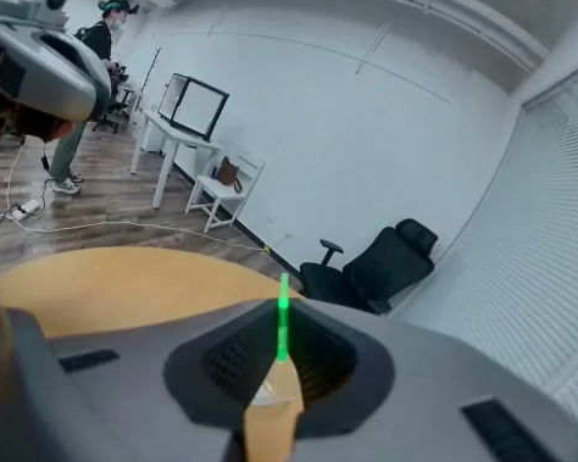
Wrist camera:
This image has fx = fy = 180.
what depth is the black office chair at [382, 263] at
1.43 metres
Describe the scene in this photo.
This is a tilted view of a white-walled room with a wood-look floor, seen past a grey gripper with a bright green strip, above a round tan surface. A person stands at the upper left near a white table, and a white chair holding a brown bag is by the wall. A black office chair and pale window blinds are on the right.
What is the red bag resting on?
The bag is actually brown, and it is resting on a white chair.
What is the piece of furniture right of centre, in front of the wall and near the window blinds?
It is a black office chair with a headrest and armrests.
